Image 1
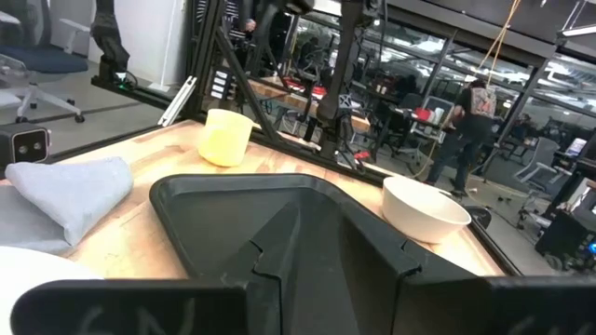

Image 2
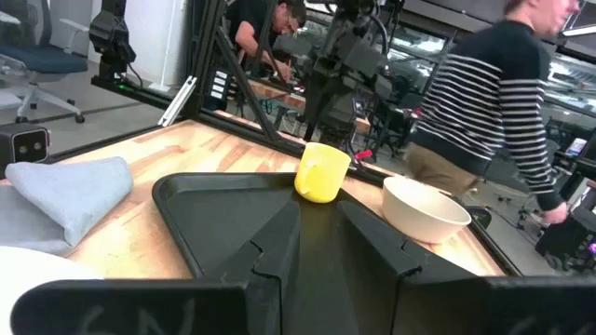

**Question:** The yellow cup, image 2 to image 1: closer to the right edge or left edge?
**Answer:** Left edge.

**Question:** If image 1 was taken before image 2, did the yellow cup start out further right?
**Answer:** No.

